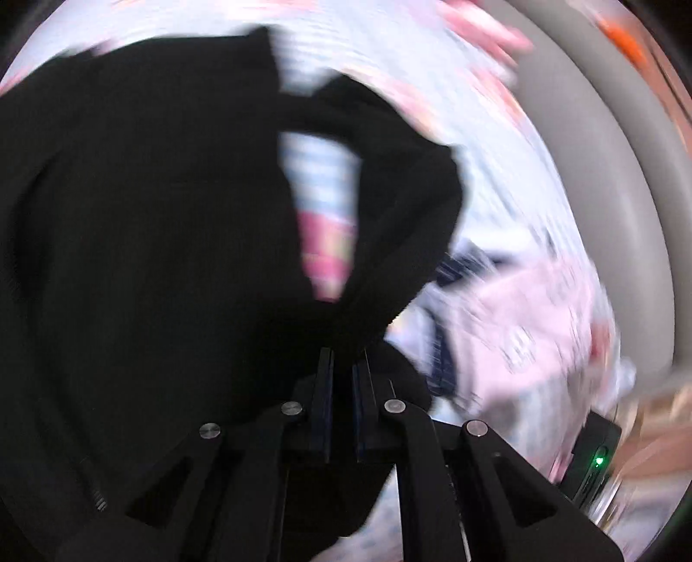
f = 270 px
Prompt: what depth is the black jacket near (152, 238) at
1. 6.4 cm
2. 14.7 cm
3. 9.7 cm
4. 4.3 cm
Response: 2

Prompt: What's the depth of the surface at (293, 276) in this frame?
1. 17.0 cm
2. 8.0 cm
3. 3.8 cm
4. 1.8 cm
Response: 1

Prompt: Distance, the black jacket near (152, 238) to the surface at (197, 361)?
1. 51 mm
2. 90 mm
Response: 2

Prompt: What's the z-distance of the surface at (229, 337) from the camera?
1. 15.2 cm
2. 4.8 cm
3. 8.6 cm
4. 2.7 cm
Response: 1

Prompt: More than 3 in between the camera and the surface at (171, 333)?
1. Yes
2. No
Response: 1

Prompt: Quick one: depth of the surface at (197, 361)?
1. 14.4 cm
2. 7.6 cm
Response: 1

